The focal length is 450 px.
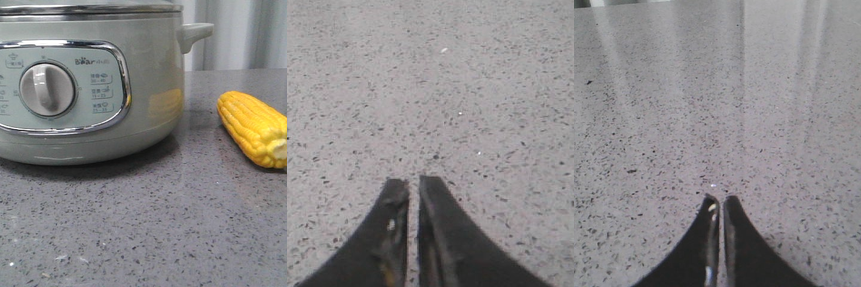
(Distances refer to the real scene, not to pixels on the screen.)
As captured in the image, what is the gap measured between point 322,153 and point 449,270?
0.145 metres

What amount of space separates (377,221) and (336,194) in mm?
102

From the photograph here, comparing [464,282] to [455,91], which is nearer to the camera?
[464,282]

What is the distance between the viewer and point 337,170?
0.197 metres

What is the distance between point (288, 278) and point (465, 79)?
13.7 cm

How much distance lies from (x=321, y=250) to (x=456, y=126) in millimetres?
84

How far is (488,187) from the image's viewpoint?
18.2 cm

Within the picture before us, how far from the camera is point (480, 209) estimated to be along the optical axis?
17.4 cm

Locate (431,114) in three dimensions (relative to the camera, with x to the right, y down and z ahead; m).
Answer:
(0.001, -0.015, 0.222)

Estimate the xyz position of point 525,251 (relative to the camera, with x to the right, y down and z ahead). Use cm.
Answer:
(3.2, 3.6, 15.9)

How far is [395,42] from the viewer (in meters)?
0.285

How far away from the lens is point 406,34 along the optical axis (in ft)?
0.961

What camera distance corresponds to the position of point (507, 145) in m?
0.200

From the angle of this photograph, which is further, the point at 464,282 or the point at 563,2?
the point at 563,2

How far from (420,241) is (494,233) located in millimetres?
66

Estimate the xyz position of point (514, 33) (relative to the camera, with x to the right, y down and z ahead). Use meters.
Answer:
(0.053, -0.069, 0.280)

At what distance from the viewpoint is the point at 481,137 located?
0.673 ft

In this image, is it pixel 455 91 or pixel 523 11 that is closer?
pixel 455 91

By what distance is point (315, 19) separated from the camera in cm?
32.5

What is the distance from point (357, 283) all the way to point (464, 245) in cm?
2.2

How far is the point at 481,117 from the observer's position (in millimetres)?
217

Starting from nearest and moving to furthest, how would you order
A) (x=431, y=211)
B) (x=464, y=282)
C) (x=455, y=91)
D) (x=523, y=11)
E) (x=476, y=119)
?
(x=464, y=282)
(x=431, y=211)
(x=476, y=119)
(x=455, y=91)
(x=523, y=11)

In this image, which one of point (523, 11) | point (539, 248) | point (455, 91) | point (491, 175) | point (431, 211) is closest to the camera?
point (431, 211)
